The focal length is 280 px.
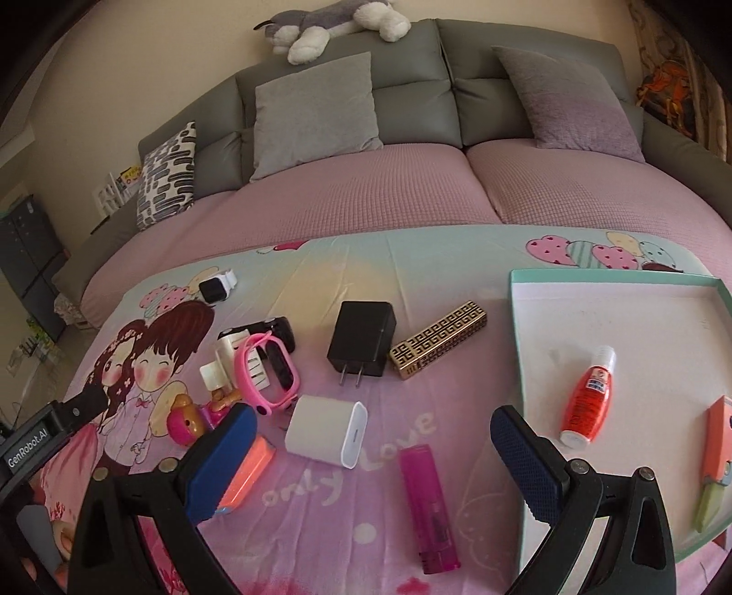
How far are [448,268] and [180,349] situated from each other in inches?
12.11

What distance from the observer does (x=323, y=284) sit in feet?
0.945

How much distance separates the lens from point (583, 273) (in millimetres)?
183

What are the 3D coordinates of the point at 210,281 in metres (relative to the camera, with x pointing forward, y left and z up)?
(0.305, 0.198, 0.052)

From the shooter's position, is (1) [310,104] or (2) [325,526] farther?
(1) [310,104]

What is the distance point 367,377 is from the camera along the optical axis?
0.678 feet

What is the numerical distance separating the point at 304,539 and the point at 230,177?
1.144 meters

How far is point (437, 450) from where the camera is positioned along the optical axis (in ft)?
0.518

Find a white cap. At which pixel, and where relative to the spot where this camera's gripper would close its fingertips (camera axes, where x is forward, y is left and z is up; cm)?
[605, 357], offset (1.1, -15.7, 1.4)

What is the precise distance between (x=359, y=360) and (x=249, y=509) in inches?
5.32

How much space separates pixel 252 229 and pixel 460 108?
725mm

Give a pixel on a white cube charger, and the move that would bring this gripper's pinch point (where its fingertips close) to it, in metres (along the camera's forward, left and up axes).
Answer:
(326,430), offset (0.030, 0.028, -0.028)

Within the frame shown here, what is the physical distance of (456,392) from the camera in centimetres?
18.1

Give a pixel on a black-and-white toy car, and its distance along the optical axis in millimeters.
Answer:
(272, 326), 226 millimeters

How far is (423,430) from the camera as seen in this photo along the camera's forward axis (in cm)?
16.9

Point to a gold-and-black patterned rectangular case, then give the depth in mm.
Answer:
(438, 340), 197 mm

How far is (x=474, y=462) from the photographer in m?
0.147

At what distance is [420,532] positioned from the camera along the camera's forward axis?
4.76 inches

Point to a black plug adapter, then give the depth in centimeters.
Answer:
(361, 341), 20.0 centimeters

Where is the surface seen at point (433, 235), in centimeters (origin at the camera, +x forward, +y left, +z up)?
(31.1, -7.2, 10.3)

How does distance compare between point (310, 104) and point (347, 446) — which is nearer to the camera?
point (347, 446)

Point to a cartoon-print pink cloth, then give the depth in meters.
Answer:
(375, 462), 0.162 meters
